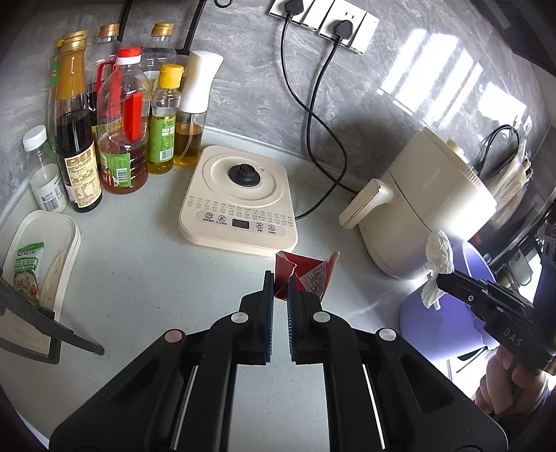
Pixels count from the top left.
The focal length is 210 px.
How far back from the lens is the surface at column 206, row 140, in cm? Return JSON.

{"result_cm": 39.2}

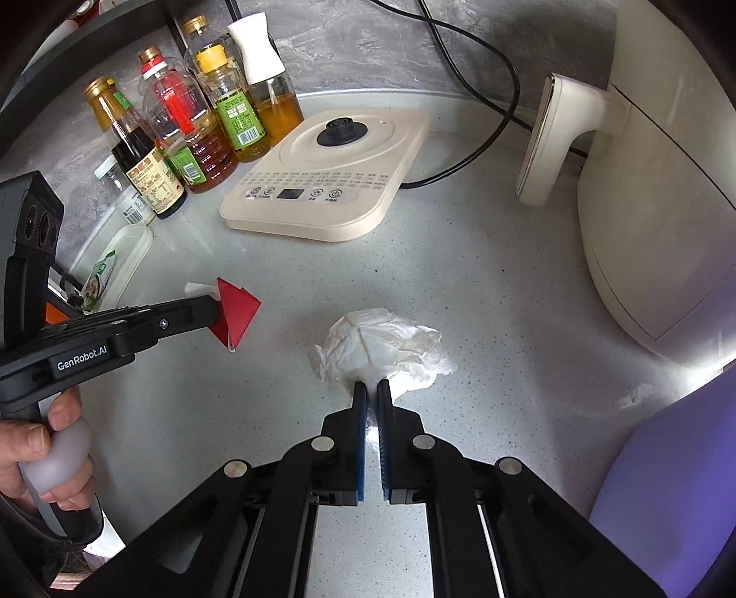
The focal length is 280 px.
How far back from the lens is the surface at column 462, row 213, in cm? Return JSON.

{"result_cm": 21.8}

